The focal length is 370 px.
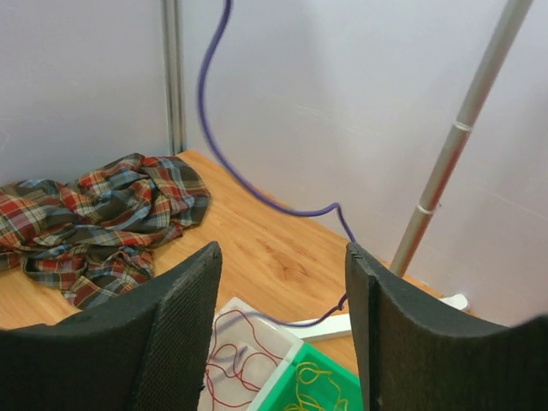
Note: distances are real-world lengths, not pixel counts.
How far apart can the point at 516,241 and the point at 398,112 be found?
10.81 inches

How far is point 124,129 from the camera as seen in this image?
32.68 inches

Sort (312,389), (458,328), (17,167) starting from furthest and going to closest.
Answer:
(17,167), (312,389), (458,328)

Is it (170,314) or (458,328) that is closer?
(458,328)

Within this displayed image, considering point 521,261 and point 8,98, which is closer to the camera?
point 521,261

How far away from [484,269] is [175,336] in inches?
25.32

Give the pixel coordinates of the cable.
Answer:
[201, 103]

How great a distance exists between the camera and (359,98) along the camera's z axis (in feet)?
2.015

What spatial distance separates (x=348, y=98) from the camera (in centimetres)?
62.5

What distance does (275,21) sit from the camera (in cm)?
64.8

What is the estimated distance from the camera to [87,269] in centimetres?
60.6

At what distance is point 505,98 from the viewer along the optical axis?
1.563 ft

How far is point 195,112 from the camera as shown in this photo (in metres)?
0.888

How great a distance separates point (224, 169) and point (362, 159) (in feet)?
1.234

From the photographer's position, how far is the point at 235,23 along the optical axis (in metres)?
0.704

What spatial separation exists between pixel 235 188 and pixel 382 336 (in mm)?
784

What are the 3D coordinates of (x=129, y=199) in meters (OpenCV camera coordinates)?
(-0.256, -0.012, 0.674)

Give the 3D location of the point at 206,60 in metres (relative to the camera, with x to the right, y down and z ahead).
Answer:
(-0.141, -0.308, 0.789)
